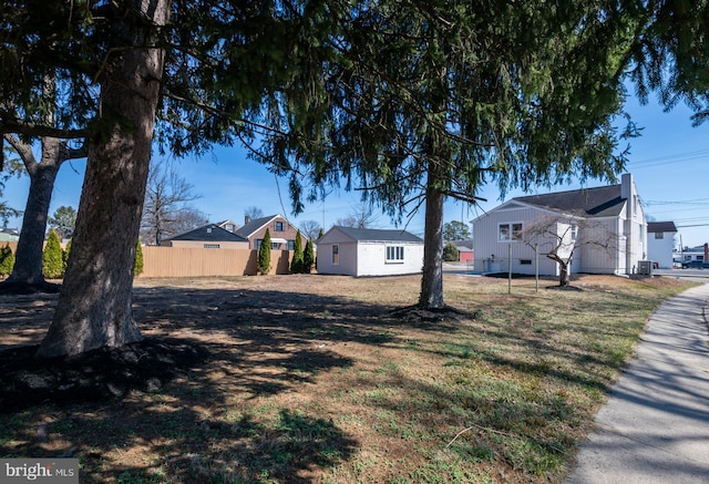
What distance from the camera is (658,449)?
8.48 feet

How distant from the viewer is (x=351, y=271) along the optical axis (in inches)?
898

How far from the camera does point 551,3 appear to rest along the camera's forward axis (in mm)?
2961

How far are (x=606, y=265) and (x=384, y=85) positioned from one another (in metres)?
19.4

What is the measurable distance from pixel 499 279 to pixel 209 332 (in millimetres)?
15502

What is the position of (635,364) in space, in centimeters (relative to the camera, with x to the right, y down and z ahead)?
(369, 162, 461)

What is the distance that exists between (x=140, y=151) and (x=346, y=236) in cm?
1978

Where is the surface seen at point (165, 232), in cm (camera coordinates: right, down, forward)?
(-1703, -90, 3162)

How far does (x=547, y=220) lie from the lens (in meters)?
16.0

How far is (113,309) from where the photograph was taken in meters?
3.54

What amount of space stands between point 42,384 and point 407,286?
12858 mm

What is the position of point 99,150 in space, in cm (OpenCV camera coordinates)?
(-253, -91, 347)

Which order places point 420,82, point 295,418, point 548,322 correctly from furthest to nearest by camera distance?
point 548,322
point 420,82
point 295,418

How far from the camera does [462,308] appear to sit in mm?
8438

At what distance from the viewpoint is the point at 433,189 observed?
6527 millimetres

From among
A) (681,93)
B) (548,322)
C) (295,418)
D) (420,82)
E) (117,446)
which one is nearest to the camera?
(117,446)

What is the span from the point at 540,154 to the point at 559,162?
4.55 feet

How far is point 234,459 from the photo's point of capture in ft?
7.13

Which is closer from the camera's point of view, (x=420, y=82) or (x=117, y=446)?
(x=117, y=446)

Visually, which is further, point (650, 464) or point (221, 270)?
point (221, 270)

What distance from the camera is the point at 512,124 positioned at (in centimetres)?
511

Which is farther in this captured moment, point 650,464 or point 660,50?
point 660,50

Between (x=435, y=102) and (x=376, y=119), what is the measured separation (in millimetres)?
928
